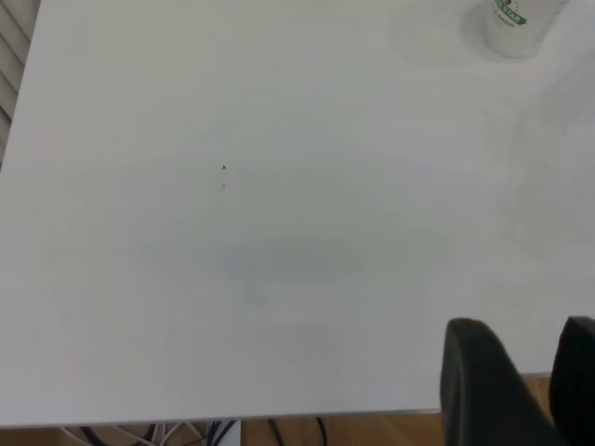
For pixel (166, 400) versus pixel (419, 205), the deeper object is pixel (419, 205).
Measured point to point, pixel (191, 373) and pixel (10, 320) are 0.167 m apart.
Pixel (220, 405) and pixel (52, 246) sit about 0.217 m from each other.
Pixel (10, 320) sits 0.497 m from the camera.
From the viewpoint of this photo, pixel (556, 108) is 0.585 m away.
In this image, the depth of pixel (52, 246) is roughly 0.527 m.
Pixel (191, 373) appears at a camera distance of 0.474 m.
